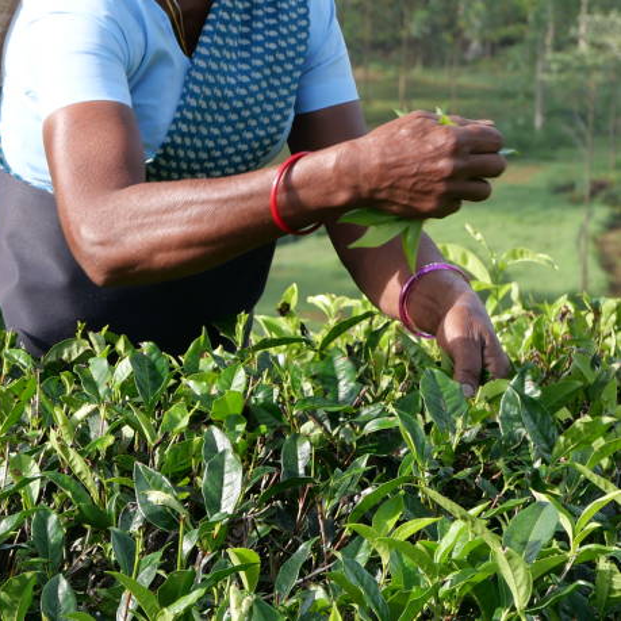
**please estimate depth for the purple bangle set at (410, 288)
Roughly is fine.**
6 ft

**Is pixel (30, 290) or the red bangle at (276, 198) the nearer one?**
the red bangle at (276, 198)

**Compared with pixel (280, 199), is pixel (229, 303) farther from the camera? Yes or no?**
yes

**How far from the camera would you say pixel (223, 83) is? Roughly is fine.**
6 ft

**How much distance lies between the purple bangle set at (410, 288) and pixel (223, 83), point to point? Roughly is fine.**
1 ft

